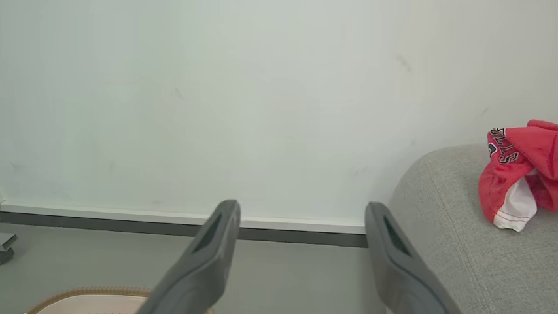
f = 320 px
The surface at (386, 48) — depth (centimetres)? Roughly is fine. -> Looks like 56 cm.
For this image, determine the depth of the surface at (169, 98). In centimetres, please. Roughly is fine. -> The camera is 68 cm from the surface at (169, 98).
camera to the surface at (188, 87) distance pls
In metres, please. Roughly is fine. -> Close to 0.66 m.
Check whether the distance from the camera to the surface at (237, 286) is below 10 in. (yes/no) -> no
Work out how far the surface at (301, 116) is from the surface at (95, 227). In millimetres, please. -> approx 647 mm
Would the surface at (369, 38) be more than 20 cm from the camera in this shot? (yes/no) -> yes
